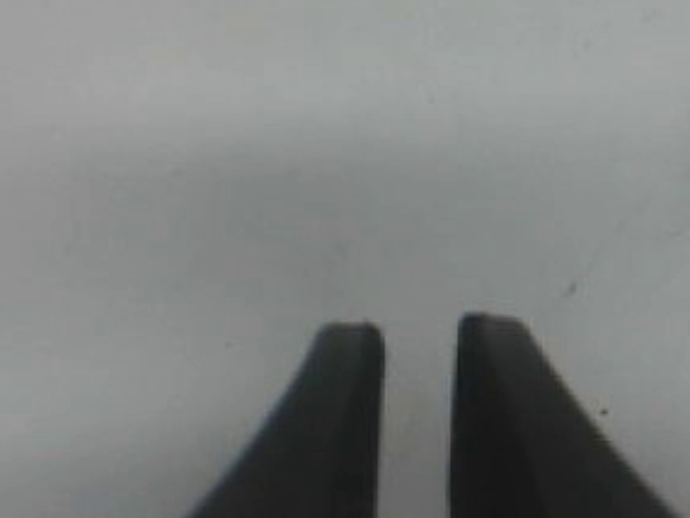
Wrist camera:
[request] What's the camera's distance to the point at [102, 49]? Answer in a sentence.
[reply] The z-distance from the camera to the point at [102, 49] is 0.213 m.
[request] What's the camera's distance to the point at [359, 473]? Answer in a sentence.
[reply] The z-distance from the camera to the point at [359, 473] is 0.095 m.
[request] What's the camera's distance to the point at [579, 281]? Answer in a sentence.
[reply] The z-distance from the camera to the point at [579, 281] is 0.242 m.
